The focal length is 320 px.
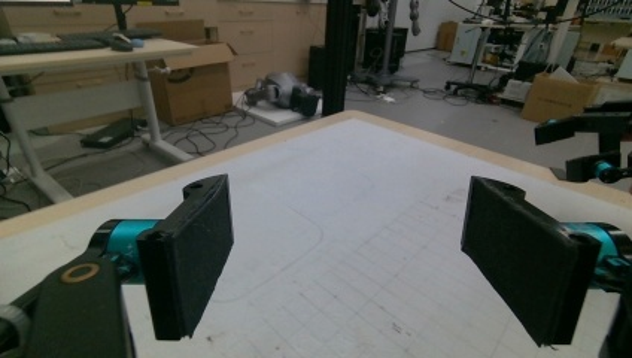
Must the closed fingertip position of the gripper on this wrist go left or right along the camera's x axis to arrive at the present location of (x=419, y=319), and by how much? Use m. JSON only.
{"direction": "right", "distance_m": 0.077}

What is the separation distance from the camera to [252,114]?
246.5 cm

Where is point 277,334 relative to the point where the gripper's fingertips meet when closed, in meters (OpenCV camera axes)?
(-0.039, 0.116, 0.138)

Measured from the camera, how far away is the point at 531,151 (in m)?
2.130

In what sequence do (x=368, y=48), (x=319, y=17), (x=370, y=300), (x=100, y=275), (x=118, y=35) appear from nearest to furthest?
1. (x=100, y=275)
2. (x=370, y=300)
3. (x=118, y=35)
4. (x=319, y=17)
5. (x=368, y=48)

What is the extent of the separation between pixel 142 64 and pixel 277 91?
1.052 meters

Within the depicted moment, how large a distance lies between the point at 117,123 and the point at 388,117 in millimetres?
1998

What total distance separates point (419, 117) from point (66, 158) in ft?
8.066

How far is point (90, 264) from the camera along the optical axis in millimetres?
62

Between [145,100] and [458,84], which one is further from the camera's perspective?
[458,84]

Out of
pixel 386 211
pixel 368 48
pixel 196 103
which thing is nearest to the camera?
pixel 386 211

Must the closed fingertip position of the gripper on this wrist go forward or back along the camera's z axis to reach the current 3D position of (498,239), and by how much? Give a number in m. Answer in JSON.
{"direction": "back", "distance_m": 0.027}

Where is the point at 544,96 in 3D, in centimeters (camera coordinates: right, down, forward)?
(185.7, -65.9, 258.7)

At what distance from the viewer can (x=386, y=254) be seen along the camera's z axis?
1.101ft

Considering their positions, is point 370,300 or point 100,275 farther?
point 370,300

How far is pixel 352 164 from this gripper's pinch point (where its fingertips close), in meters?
0.404

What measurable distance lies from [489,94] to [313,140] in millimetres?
3205

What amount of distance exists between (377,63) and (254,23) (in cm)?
154.9

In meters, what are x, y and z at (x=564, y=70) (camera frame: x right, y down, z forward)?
(2.067, -0.887, 2.654)

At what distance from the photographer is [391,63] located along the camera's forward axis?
3.828 m

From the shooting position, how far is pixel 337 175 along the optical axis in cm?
48.1

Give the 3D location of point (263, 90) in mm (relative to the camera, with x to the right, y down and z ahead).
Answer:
(-407, -687, 2532)

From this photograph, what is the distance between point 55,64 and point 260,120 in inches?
55.39

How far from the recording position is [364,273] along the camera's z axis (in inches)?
12.22

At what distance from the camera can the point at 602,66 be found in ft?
12.483

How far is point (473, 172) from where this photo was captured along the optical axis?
50.9 cm

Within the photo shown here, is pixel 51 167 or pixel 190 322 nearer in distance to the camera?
pixel 190 322
